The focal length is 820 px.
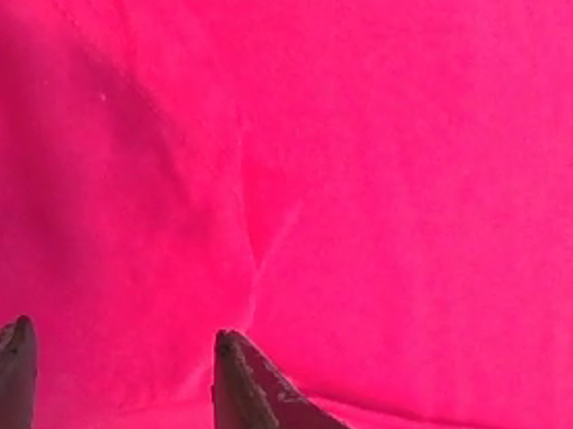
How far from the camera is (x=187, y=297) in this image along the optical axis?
0.242m

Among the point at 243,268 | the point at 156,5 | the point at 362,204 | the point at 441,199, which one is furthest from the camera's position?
the point at 441,199

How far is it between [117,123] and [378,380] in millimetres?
164

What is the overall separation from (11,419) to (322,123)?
17.4cm

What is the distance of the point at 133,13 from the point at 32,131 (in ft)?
0.141

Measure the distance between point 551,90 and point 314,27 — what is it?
0.412 ft

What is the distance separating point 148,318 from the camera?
0.785ft

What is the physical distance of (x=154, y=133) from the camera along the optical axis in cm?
22.6

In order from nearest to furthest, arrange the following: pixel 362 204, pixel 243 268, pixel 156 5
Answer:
1. pixel 156 5
2. pixel 243 268
3. pixel 362 204

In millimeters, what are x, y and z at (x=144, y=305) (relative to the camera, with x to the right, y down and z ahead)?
(-42, 27, 237)

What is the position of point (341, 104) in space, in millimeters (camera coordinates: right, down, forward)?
(17, -36, 276)

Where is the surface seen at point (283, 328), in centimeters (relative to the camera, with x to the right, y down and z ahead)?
(-0.2, 4.0, 28.8)

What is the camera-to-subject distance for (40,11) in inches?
7.90

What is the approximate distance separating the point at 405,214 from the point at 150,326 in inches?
4.46

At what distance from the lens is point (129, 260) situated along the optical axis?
23.1cm

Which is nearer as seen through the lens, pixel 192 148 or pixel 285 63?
pixel 192 148

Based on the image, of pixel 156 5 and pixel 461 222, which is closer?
pixel 156 5

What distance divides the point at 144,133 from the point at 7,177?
0.133 feet

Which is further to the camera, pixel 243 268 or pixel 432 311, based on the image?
pixel 432 311

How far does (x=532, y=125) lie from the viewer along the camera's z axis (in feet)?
1.122

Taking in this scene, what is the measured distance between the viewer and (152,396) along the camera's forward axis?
25.1cm

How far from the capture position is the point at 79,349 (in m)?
0.233

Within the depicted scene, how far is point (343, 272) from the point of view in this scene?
297 millimetres
